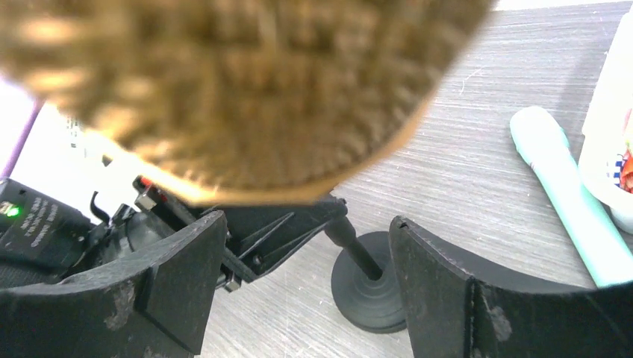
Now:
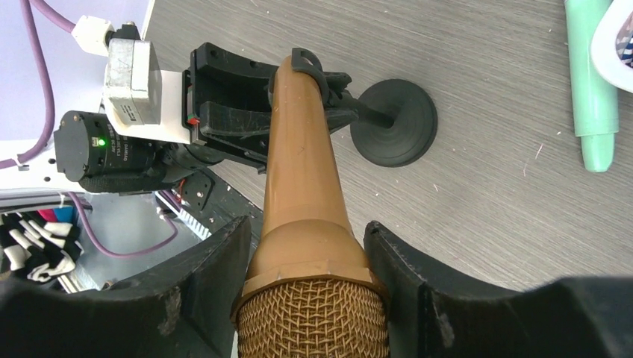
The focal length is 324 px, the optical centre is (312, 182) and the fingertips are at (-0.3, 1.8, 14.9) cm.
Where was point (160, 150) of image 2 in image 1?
[93, 248]
